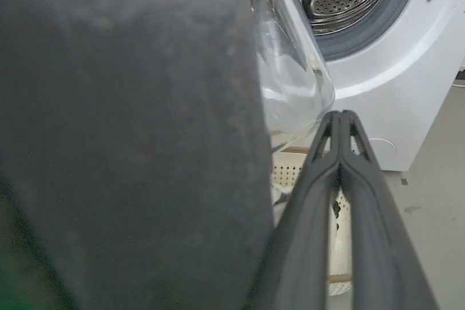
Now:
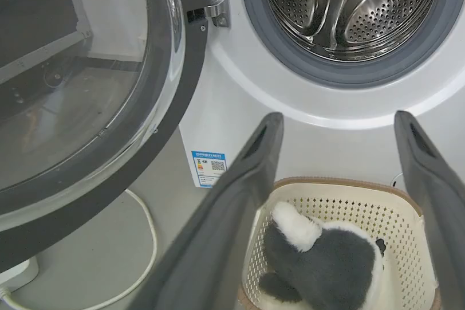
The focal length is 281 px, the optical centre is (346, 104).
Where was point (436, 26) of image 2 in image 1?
[390, 2]
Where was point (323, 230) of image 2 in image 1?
[281, 195]
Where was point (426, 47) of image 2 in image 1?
[381, 23]
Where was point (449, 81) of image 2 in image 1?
[403, 56]
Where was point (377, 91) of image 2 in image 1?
[334, 65]
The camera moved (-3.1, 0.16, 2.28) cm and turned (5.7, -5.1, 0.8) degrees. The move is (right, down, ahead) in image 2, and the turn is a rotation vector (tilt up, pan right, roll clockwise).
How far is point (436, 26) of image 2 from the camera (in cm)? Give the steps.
Match in image 1: (390, 2)
Lens distortion: small
Corrected for the turn = (390, 2) rotated by (-5.7, 5.1, -0.8) degrees = (413, 30)
Shift in x = 413 − 436 = -23 px
Pixels from centre = 413 − 346 = 67 px
Depth = (focal length × move right − pixels from centre × move ahead) ÷ shift = (281 × (-3.1) − 67 × 2.28) ÷ (-23) = (-871.1 − 152.76) ÷ (-23) = -1023.86 ÷ (-23) = 44.5 cm
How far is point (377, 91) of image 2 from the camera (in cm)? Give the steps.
Match in image 1: (334, 65)
Lens distortion: small
Corrected for the turn = (334, 65) rotated by (-5.7, 5.1, -0.8) degrees = (359, 93)
Shift in x = 359 − 377 = -18 px
Pixels from centre = 359 − 346 = 13 px
Depth = (focal length × move right − pixels from centre × move ahead) ÷ shift = (281 × (-3.1) − 13 × 2.28) ÷ (-18) = (-871.1 − 29.64) ÷ (-18) = -900.74 ÷ (-18) = 50.0 cm
